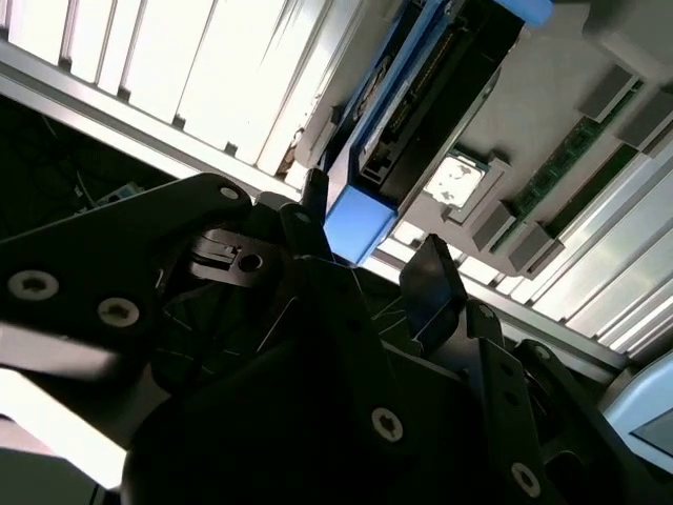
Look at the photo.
### Estimate the camera's range to the surface at (307, 154). Measure in cm.
The surface at (307, 154) sits about 29.2 cm away.

### How far off is the surface at (260, 55) from the surface at (123, 182)? Measure in cm.
Looks like 110.7 cm.

### What's the depth to the surface at (345, 374)? Measure in cm.
I'd estimate 6.9 cm.

### Who's farther from the camera here, the surface at (665, 341) or the surface at (123, 182)?
The surface at (123, 182) is further away.

### From the camera's viewpoint, is the surface at (18, 244) closer in than the surface at (260, 55)?
Yes

### Checking: how far is the surface at (568, 195) from the surface at (18, 244)? Measure in cm.
Approximately 32.5 cm.

